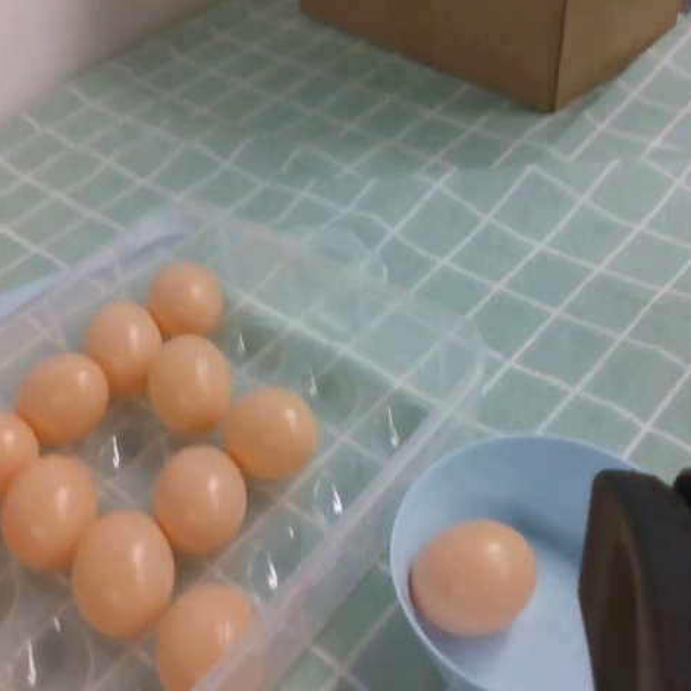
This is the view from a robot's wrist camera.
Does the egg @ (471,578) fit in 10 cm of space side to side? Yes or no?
Yes
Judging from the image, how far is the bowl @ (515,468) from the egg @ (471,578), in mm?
66 mm
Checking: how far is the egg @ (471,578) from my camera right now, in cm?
35.4 cm
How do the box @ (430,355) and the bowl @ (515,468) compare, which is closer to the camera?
The bowl
